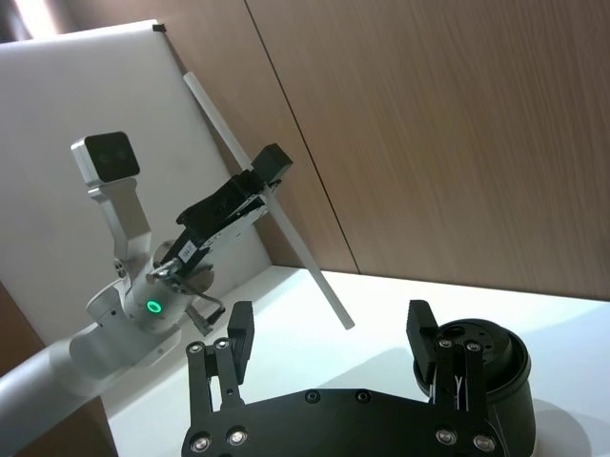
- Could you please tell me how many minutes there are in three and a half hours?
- There are 210 minutes in three and a half hours.
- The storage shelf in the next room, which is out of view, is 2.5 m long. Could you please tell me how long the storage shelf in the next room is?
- The storage shelf is 2.5 m long.
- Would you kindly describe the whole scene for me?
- A silver robot arm with a small green light reaches in from the left, gripping a long pale rod above a white surface. Two black gripper fingers are open at the bottom of the view, with a black cylindrical object behind the right one. A plain white panel and brown wood-grain panels form the background.
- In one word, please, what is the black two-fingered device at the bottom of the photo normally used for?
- Grasping
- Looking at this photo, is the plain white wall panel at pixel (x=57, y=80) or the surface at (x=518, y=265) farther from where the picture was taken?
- the plain white wall panel at pixel (x=57, y=80)
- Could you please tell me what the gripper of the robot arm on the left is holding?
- A long, thin, pale rod.
